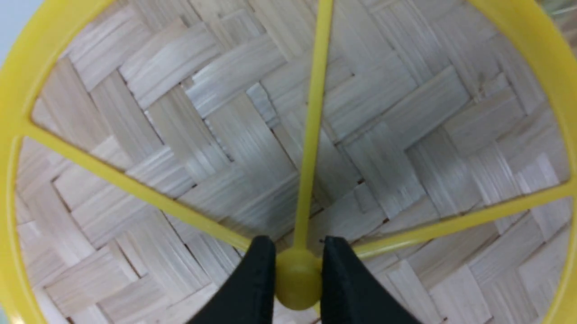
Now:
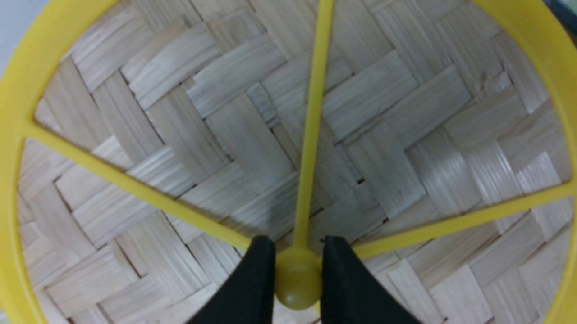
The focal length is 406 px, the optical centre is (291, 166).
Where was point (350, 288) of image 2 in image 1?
on the gripper
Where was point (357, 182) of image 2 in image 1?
moved
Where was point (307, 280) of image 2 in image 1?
moved
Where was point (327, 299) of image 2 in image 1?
on the gripper
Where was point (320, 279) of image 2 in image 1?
on the gripper
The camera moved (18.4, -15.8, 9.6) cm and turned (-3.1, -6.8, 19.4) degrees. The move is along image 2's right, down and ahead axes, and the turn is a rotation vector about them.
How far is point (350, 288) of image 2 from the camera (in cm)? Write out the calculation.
In image 1: it moves with the camera, so can't triangulate
Depth by eye ≈ 8.6 cm
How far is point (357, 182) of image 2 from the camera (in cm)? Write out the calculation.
In image 1: it moved, so can't triangulate
Depth by eye ≈ 13.6 cm
